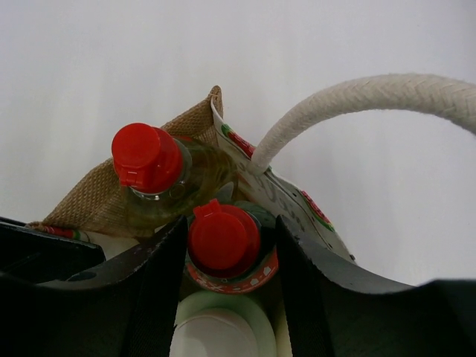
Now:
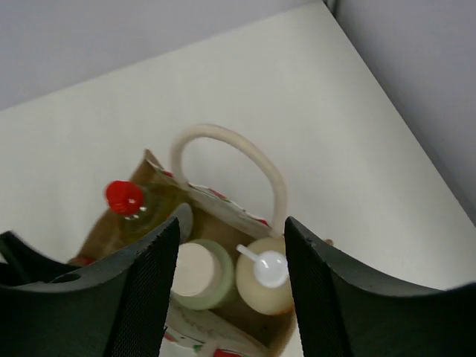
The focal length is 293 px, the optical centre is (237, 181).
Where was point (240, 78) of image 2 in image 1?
[353, 29]
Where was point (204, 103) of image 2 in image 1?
[293, 44]
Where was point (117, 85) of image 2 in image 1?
out of view
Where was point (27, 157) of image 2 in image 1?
[39, 27]
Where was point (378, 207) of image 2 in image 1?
out of view
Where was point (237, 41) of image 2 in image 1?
out of view
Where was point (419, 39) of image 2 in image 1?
out of view
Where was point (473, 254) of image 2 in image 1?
out of view
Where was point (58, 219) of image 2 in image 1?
[53, 124]
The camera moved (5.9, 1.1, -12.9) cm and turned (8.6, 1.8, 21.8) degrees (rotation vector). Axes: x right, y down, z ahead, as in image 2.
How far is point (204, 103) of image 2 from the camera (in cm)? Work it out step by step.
Match in image 1: (293, 44)
Lens distortion: small
Without the rotation = (293, 44) rotated by (-8.6, -1.8, -21.8) degrees = (237, 85)
Parallax in x = 237 − 204 = 33 px
Pixels from centre = 237 − 237 = 0 px
Depth = (focal length × move right − pixels from centre × move ahead) / parallax = (293 × 5.9 − 0 × (-12.9)) / 33 = (1728.7 − 0) / 33 = 1728.7 / 33 = 52.4 cm
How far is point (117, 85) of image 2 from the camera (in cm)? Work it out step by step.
Match in image 1: out of view, so can't triangulate
Depth ≈ 55.9 cm
